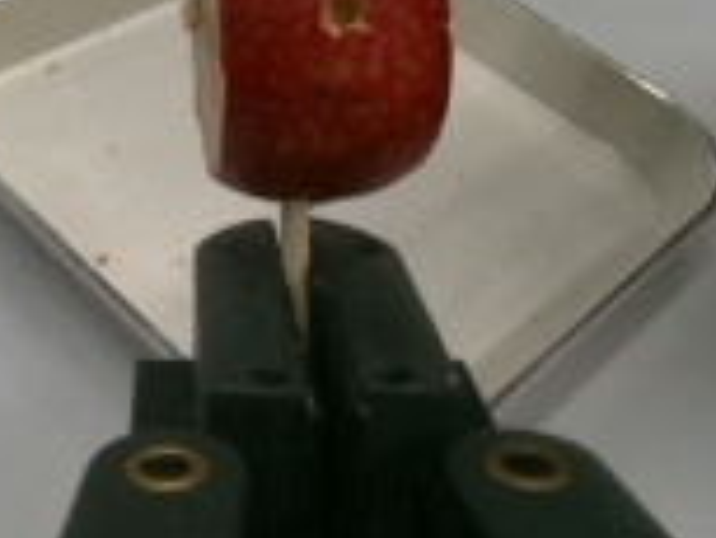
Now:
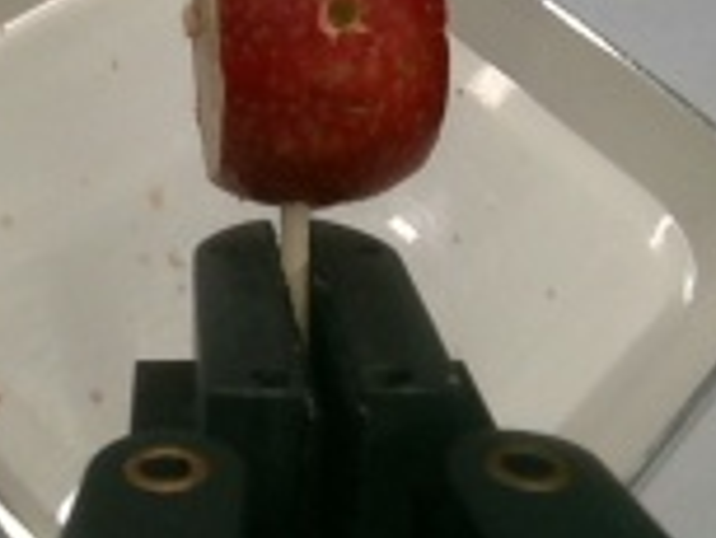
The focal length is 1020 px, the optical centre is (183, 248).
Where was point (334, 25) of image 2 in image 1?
moved
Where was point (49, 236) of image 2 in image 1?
[143, 163]
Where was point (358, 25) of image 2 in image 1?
moved
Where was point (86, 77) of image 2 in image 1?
[170, 65]
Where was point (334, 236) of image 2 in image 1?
on the gripper
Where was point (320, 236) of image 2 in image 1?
on the gripper
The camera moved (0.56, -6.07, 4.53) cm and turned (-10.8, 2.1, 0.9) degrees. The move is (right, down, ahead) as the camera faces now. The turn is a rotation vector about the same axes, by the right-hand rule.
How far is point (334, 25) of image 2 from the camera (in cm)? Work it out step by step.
Same point in image 1: it moved, so can't triangulate
Estimated depth ≈ 8.3 cm
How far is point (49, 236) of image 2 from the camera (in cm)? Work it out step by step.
Same point in image 1: (143, 163)
Lens distortion: small
Without the rotation = (143, 163) rotated by (10.8, -2.1, -0.9) degrees = (100, -36)
Parallax in y = -36 - 236 = -272 px
Pixels from centre = -36 - 248 = -284 px
Depth = (focal length · move down - pixels from centre · move ahead) / parallax = (1020 · (-6.07) - (-284) · 4.53) / (-272) = (-6191.4 - (-1286.52)) / (-272) = -4904.88 / (-272) = 18.0 cm
